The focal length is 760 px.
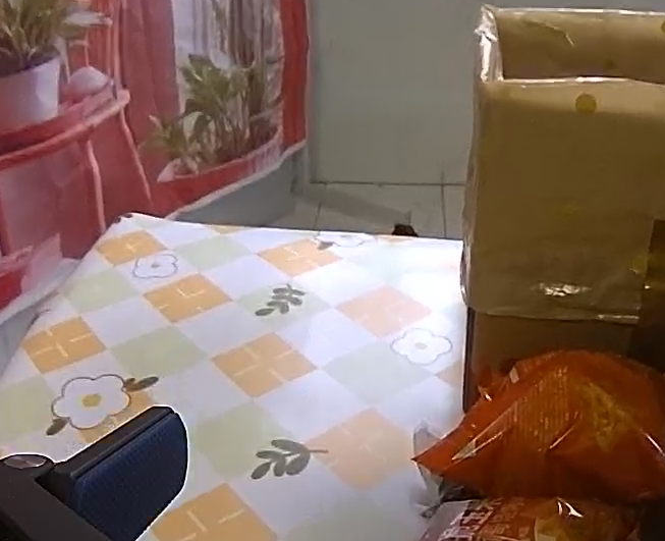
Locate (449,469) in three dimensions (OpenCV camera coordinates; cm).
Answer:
(4.9, 8.7, 32.4)

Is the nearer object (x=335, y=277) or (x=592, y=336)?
(x=592, y=336)

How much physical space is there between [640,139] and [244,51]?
1.069 metres

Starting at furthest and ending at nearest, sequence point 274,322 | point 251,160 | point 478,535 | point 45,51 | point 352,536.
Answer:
point 251,160
point 45,51
point 274,322
point 352,536
point 478,535

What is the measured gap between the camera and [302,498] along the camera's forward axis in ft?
1.311

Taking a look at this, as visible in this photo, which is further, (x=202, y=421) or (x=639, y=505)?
(x=202, y=421)

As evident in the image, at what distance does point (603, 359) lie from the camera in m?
0.334

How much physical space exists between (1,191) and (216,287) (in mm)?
524

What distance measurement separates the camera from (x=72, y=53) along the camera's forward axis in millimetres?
986

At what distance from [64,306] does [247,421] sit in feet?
0.630

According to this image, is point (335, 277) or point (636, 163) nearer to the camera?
point (636, 163)

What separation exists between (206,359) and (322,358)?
0.253 ft

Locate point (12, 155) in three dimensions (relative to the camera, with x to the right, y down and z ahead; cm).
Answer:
(-42.7, -14.5, 94.5)

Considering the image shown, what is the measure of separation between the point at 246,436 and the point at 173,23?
867mm

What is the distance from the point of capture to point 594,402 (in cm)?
29.9

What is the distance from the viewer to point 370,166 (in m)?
1.745

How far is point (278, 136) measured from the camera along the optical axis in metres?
1.462

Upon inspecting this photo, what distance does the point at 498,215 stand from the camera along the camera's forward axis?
377mm

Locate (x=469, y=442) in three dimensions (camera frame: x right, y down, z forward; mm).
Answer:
(58, 75, 324)

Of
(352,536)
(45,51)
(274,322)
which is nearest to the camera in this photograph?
(352,536)

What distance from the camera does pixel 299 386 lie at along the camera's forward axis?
1.577 ft

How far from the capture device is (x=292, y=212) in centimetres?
164.8

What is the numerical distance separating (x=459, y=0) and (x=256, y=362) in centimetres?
123.5
